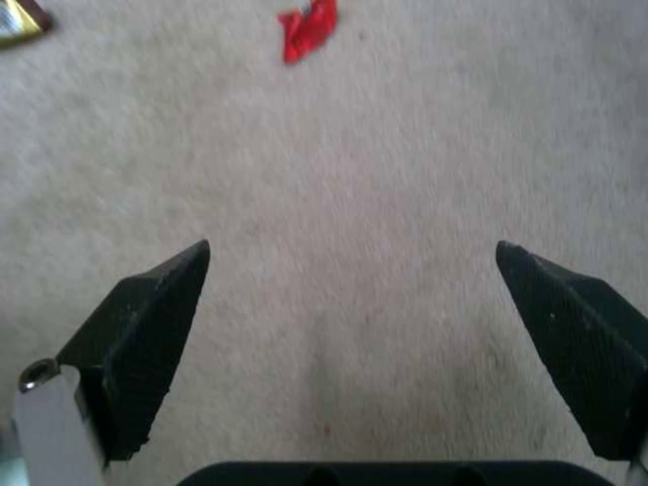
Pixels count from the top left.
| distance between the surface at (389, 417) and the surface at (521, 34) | 0.331 m |
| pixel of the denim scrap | not visible |
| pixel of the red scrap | (307, 27) |
